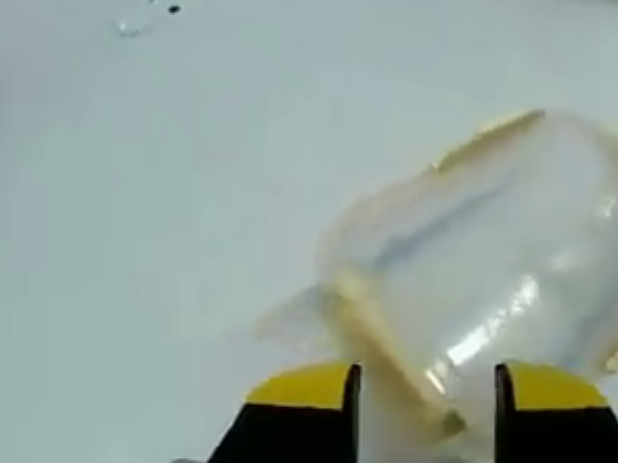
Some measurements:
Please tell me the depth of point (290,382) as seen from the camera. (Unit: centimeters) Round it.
11cm

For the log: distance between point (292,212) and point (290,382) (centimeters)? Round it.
14cm

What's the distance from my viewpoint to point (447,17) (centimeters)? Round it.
37cm

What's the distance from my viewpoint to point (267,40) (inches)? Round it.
13in

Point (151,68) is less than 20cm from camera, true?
No

